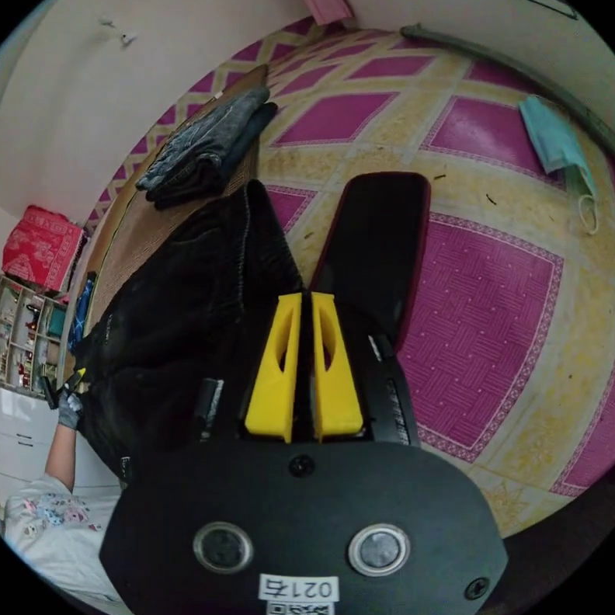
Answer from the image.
Q: Tell me which of the point at (188, 168) and the point at (471, 230) is more distant from the lens. Answer in a sentence.
A: Comparing the point at (188, 168) with the point at (471, 230), the object at greater depth is the point at (188, 168).
Q: Tell me which of the point at (210, 126) and the point at (451, 144) is more distant from the lens. Answer in a sentence.
A: Comparing the point at (210, 126) with the point at (451, 144), the object at greater depth is the point at (210, 126).
Q: Tell me which of the point at (319, 133) and the point at (419, 258) is more distant from the lens. Answer in a sentence.
A: Comparing the point at (319, 133) with the point at (419, 258), the object at greater depth is the point at (319, 133).
Q: What depth does the camera see the point at (391, 317) at? A rough figure will do. Answer in a sentence.
A: The distance from the camera to the point at (391, 317) comes out to 193 mm.
Q: Could you work out the distance between the point at (391, 317) and the point at (210, 126)? A rough figure will do. Answer in a sentence.
A: The estimated distance from the point at (210, 126) to the point at (391, 317) is 646 mm.
Q: Estimate the true distance between the point at (319, 133) and the point at (451, 144). A rough figure will do. Answer in a sentence.
A: distance from the point at (319, 133) to the point at (451, 144) is roughly 246 mm
